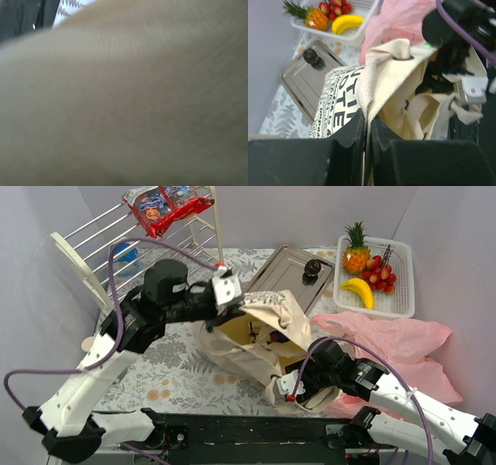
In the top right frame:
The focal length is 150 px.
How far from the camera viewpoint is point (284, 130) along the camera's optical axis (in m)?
0.599

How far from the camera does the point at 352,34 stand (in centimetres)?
66.9

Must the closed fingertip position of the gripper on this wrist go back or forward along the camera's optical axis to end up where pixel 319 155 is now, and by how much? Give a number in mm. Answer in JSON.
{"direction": "back", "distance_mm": 116}

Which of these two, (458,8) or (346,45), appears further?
(346,45)

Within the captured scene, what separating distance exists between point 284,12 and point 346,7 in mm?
291

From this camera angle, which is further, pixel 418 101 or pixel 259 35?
pixel 259 35

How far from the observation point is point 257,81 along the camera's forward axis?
61.5 cm

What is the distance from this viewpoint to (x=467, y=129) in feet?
1.468

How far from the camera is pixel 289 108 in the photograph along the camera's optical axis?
628mm

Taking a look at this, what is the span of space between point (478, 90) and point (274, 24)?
0.779 meters

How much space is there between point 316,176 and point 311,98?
625mm

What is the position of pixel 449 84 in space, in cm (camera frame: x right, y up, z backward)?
(15.8, 2.0, -29.5)

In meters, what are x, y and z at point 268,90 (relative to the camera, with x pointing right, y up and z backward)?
(-0.442, 0.019, -0.661)

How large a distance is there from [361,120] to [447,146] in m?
0.085

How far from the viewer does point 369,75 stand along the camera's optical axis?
142 mm

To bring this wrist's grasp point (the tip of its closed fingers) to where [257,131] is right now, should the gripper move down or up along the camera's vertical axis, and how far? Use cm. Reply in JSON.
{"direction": "down", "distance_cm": 13.7}

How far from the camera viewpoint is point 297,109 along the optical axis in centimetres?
61.6

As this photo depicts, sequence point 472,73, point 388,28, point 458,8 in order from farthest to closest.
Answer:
point 388,28, point 472,73, point 458,8

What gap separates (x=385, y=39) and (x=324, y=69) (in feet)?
0.993

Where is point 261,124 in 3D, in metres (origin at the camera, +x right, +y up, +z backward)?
(-0.453, -0.129, -0.636)

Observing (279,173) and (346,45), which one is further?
(346,45)

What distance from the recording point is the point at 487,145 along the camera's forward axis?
0.421 m

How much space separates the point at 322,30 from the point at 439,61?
544 mm

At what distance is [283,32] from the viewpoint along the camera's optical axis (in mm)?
699

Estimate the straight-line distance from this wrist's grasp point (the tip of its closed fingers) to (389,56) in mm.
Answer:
67

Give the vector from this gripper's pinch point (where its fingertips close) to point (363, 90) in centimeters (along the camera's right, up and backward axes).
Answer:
(-0.4, 2.2, 1.6)

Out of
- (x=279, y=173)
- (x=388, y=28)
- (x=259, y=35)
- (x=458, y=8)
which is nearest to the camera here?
(x=279, y=173)
